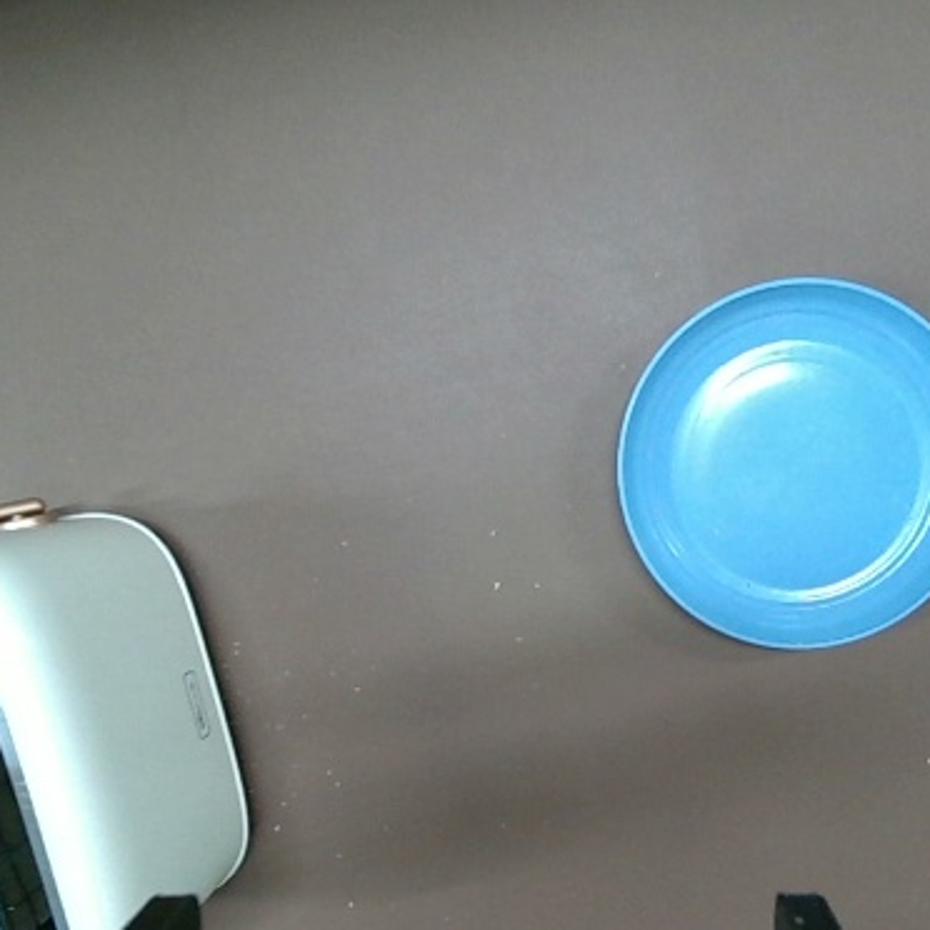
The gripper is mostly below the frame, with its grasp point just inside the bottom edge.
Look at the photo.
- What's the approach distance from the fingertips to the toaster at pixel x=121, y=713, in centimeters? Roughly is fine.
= 28
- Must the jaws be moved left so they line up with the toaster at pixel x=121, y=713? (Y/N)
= Y
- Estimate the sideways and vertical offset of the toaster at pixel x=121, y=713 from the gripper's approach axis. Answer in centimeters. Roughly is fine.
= left: 19, down: 4
